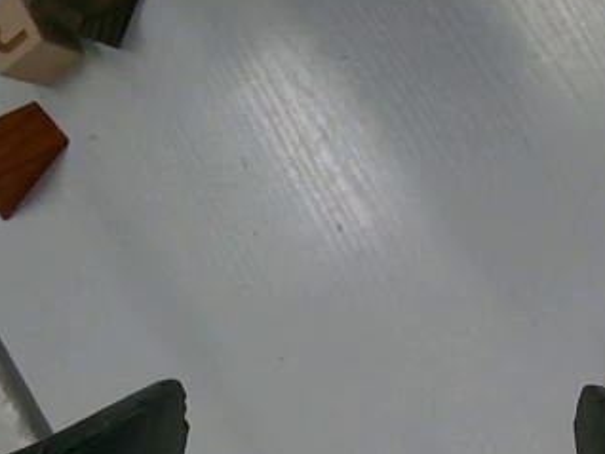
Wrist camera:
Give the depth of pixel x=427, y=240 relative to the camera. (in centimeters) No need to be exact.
Close to 33cm.

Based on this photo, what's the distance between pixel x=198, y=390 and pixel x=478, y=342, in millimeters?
I get 141mm.

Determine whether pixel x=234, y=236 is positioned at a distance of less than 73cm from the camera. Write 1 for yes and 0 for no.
1

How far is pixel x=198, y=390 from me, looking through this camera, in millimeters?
371mm from the camera.

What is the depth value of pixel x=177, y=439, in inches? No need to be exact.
Estimated at 6in.

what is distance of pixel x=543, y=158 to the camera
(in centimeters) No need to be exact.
Around 31cm.

